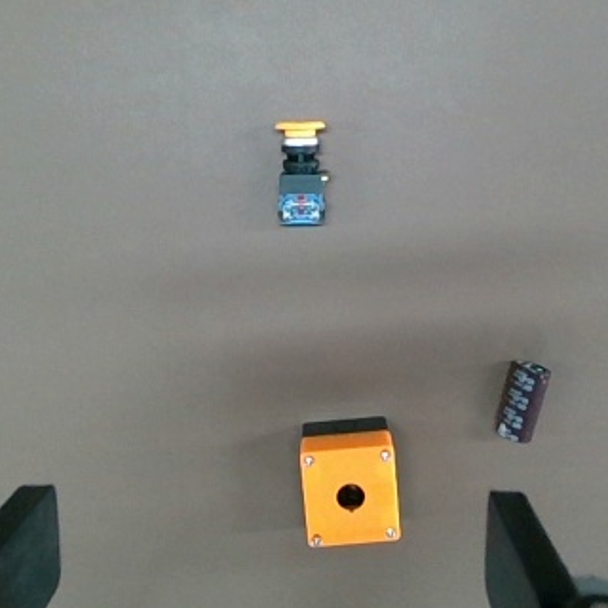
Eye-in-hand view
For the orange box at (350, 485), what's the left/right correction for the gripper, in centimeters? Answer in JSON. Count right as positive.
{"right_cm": 3.2}
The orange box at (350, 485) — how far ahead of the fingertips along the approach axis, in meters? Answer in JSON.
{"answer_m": 0.392}
